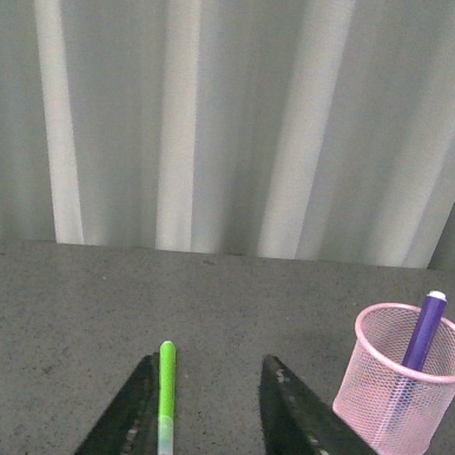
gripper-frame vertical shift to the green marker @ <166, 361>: 0.23 meters down
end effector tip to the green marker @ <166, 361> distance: 0.36 meters
